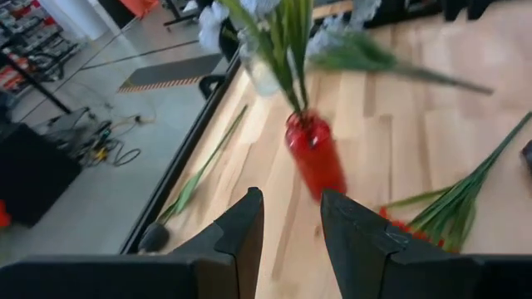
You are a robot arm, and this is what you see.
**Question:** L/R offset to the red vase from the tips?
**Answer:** 32 mm to the right

